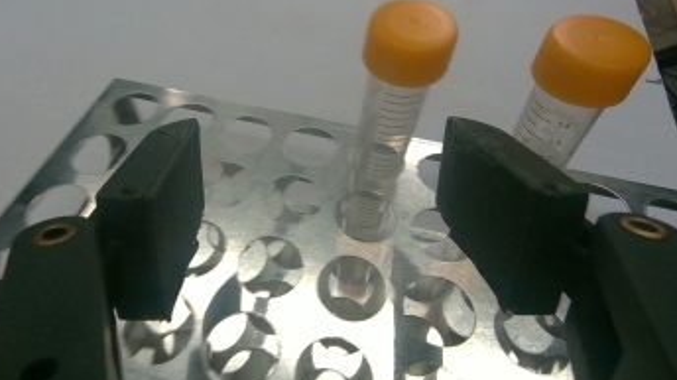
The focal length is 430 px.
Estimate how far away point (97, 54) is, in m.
0.304
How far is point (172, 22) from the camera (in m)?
0.329
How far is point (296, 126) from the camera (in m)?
0.154
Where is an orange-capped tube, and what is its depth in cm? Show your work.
Position in the image: (593, 54)
Endpoints: (535, 59), (608, 105)
Apparent size = sqrt((608 - 535)**2 + (105 - 59)**2) = 86 px
Physical size ~ 1.8 cm
Depth = focal length * physical size / apparent size = 430 * 1.8 / 86 = 9.0 cm
